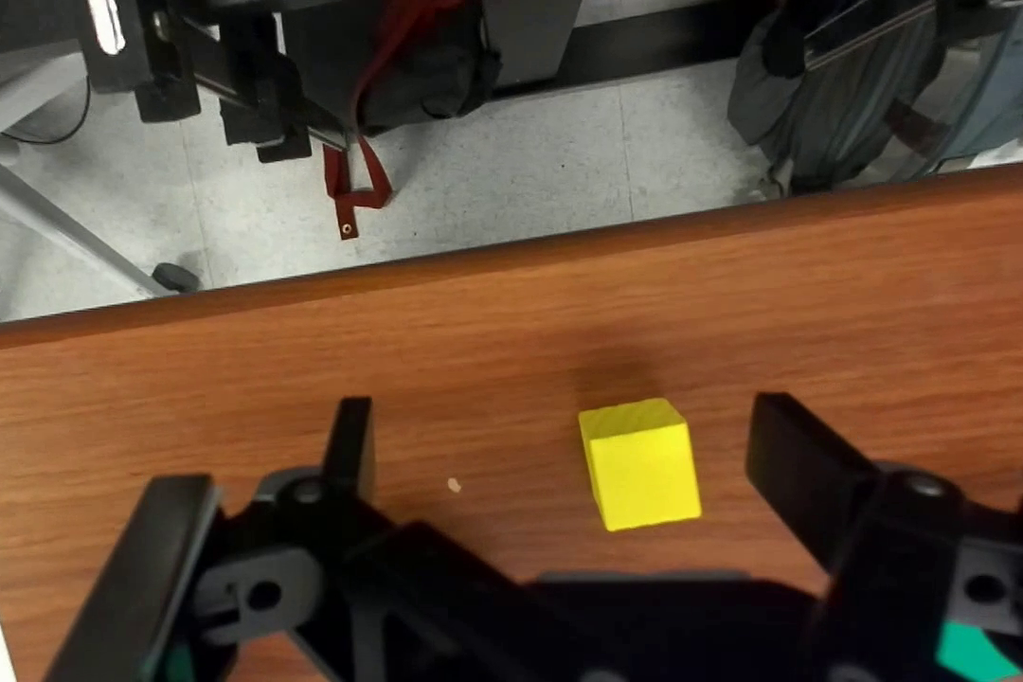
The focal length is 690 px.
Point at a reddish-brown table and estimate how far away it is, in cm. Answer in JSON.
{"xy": [458, 351], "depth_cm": 23.7}
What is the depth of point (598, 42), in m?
0.891
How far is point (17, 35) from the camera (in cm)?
21.6
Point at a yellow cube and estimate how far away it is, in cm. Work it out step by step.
Location: (647, 475)
Opposite edges: (629, 403), (652, 526)
Size in the image = sqrt((652 - 629)^2 + (526 - 403)^2) = 125 px
Physical size: about 3.9 cm
Depth = focal length * physical size / size in the image = 690 * 3.9 / 125 = 21.5 cm
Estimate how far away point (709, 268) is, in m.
0.226
